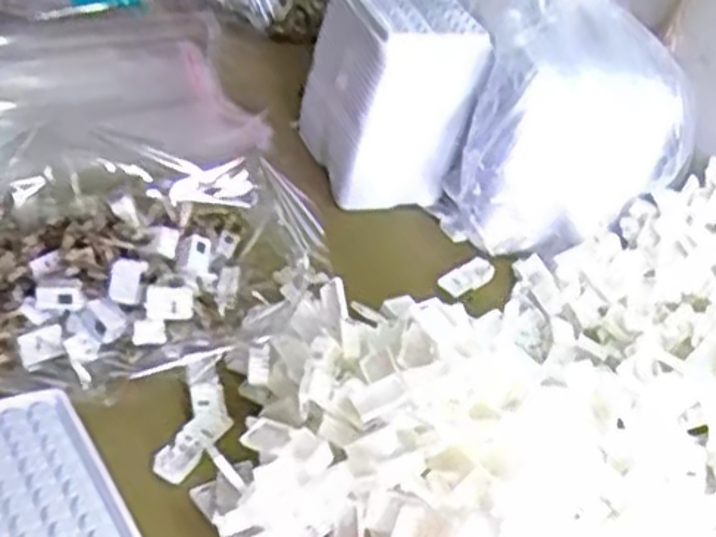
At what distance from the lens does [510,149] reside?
0.70 metres

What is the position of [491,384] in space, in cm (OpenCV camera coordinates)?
(7.1, 6.2, 49.2)

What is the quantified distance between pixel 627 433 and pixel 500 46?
0.30 meters

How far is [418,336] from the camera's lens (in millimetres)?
520

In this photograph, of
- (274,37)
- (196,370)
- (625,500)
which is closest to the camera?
(625,500)

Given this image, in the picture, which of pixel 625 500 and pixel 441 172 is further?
pixel 441 172

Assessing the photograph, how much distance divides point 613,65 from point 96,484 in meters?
0.48

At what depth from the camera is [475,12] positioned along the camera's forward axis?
0.74 m

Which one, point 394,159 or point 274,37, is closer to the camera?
point 394,159

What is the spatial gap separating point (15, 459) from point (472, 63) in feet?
1.43

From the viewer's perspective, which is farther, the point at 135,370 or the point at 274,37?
the point at 274,37

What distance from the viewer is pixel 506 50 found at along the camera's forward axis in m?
0.69

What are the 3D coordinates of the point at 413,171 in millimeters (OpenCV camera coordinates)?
(46, -81, 772)

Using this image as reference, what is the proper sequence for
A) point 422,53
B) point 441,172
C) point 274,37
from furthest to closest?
point 274,37 → point 441,172 → point 422,53

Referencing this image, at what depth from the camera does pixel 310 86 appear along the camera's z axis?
31.84 inches

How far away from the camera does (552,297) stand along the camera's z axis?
0.70m

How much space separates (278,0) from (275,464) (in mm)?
615

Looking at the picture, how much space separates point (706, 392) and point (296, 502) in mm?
298

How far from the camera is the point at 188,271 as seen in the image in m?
0.58

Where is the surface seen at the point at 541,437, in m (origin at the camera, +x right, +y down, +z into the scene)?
(0.097, 0.089, 0.491)

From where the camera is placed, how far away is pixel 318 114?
80.4 centimetres

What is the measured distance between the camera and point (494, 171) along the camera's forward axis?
0.71m

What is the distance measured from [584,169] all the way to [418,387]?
1.060ft
